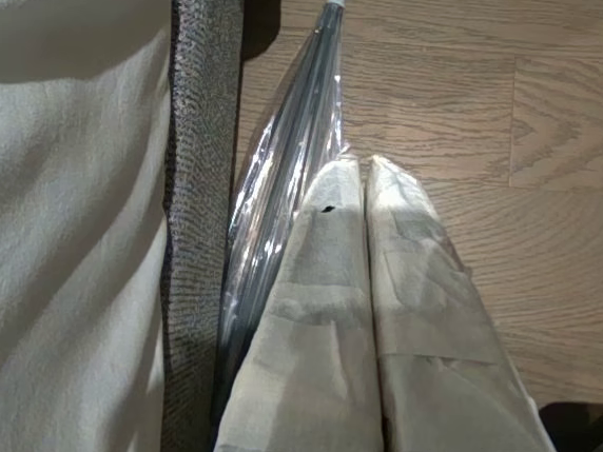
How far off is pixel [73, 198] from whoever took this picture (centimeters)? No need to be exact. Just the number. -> 20
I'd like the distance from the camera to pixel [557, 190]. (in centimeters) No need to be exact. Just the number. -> 67
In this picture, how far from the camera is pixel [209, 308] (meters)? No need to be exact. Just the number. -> 0.44
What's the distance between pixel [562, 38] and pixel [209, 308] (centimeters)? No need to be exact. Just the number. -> 46
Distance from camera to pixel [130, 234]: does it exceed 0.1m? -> yes
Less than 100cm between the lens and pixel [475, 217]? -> yes
